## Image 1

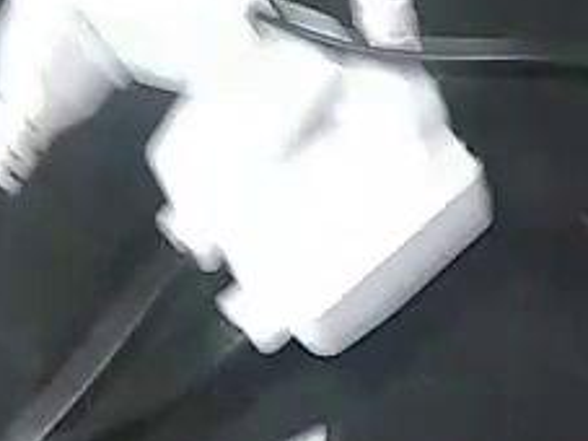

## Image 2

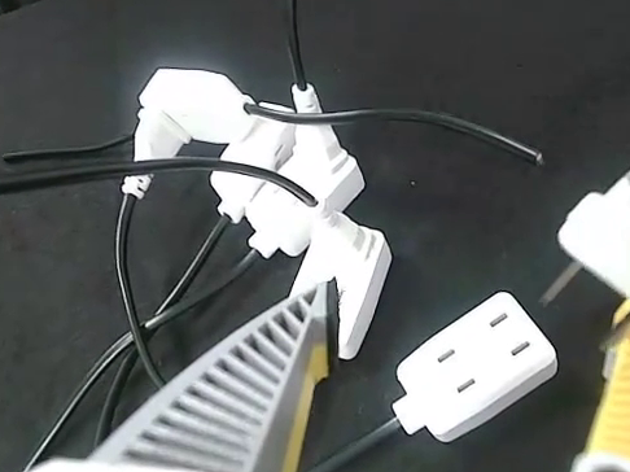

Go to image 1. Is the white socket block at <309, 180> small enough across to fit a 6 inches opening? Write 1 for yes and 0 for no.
1

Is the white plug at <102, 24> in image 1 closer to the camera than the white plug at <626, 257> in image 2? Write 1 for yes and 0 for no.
0

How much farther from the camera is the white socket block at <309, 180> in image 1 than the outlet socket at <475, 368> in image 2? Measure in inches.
1.4

